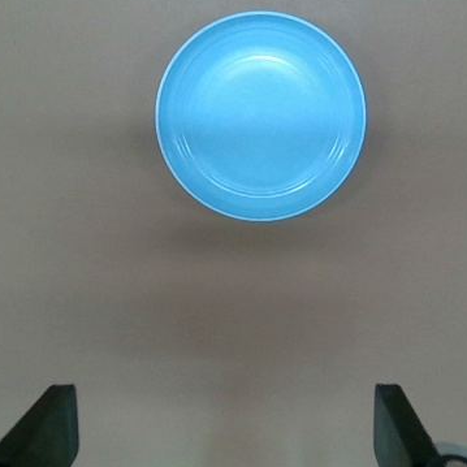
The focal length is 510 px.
### Tell me which way, left or right, the TCP should go for the blue plate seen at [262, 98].
right

### What distance is the blue plate from the camera at?
0.49 m

